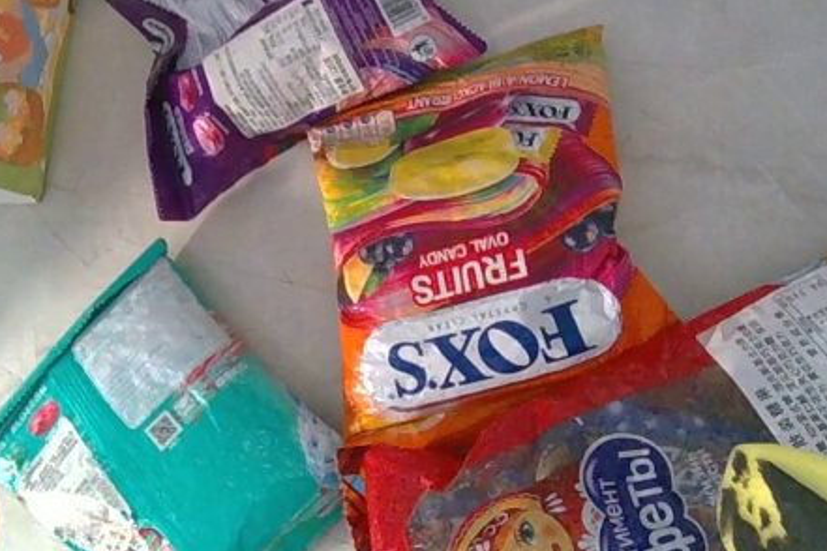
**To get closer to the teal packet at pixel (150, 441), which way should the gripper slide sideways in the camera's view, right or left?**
Left.

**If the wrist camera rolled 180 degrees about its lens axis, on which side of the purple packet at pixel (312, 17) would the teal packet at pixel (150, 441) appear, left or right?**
Right.

